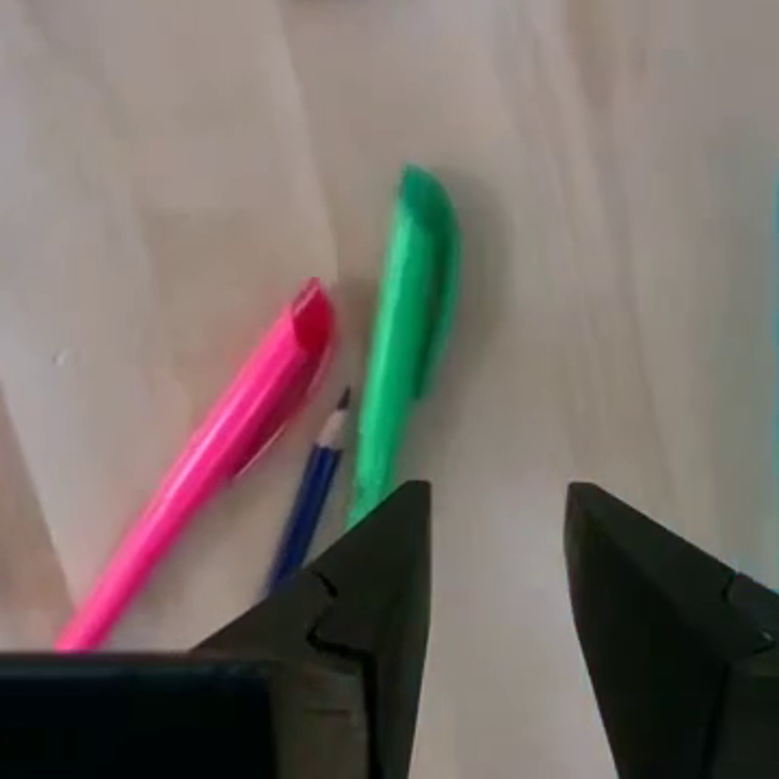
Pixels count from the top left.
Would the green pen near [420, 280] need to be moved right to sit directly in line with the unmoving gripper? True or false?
true

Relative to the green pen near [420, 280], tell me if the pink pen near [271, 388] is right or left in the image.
left

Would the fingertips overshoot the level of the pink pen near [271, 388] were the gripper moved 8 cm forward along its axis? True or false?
true

